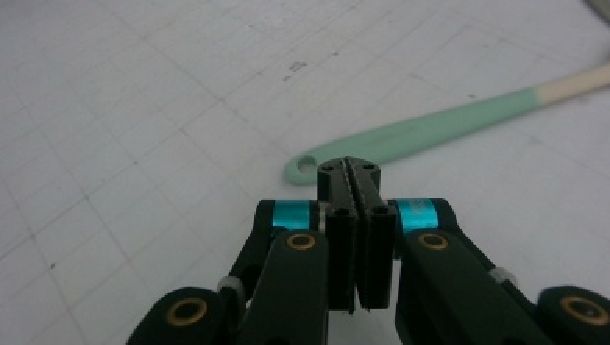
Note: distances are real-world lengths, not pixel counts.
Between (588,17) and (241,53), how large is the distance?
17.8cm

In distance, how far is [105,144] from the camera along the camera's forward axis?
0.518ft

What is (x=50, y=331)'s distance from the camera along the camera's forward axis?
114 mm

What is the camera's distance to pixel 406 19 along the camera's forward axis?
7.16 inches

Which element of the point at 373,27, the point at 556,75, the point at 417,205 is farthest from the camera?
the point at 373,27

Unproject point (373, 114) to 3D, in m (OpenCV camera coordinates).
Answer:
(0.030, -0.025, 0.149)

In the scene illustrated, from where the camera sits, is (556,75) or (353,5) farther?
(353,5)

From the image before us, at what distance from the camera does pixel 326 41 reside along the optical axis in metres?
0.180

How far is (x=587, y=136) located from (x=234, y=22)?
182 millimetres

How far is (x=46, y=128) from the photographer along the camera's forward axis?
0.552ft

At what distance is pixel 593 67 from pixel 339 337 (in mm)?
160

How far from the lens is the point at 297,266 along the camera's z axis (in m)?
0.061

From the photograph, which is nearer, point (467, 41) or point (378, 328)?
point (378, 328)

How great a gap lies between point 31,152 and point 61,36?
3.67 inches

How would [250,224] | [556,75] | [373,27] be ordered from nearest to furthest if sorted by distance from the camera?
1. [250,224]
2. [556,75]
3. [373,27]

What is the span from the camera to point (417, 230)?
2.80 inches

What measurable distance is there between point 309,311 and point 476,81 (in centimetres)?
14.2

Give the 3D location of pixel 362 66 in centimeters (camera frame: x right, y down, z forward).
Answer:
(2.8, -5.2, 16.6)

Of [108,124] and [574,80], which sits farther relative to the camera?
[108,124]

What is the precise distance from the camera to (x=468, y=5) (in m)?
0.183

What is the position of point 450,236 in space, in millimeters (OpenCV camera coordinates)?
(30, 13, 69)

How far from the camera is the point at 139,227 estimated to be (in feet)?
0.433

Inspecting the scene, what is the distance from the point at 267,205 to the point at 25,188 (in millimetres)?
129
